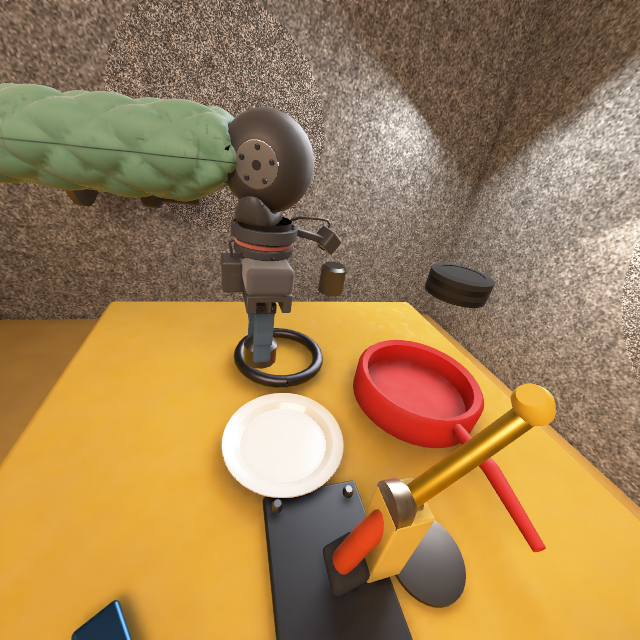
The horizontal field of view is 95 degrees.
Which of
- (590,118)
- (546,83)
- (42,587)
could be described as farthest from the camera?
(546,83)

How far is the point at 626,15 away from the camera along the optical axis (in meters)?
1.401

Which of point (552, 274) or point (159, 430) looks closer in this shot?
point (159, 430)

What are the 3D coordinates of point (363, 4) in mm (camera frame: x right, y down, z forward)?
(229, -1665, 1545)

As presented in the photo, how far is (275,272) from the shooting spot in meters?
0.284

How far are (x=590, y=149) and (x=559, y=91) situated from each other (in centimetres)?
44.1

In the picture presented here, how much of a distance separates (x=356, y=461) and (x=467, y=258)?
2.300 m

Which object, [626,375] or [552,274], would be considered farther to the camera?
[552,274]

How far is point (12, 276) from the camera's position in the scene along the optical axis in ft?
5.822

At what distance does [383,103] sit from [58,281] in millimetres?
2322

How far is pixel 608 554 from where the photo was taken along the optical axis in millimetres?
420

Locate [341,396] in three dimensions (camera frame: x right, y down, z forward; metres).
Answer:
(0.045, 0.160, 0.614)

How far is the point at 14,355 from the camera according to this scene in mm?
1643

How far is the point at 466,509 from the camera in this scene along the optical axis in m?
0.446

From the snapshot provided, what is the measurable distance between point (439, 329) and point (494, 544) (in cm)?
236.7

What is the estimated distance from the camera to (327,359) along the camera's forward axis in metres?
0.715

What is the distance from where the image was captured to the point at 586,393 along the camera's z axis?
62.39 inches

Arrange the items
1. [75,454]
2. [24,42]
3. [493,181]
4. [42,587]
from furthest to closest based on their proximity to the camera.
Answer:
[493,181]
[24,42]
[75,454]
[42,587]

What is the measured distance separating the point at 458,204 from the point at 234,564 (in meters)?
2.589

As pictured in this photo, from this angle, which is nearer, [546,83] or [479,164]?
[546,83]

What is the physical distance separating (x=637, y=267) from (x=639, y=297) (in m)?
0.142

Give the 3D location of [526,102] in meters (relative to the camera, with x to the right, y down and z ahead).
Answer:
(1.321, -1.392, 1.874)

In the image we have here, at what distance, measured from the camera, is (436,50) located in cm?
173.6
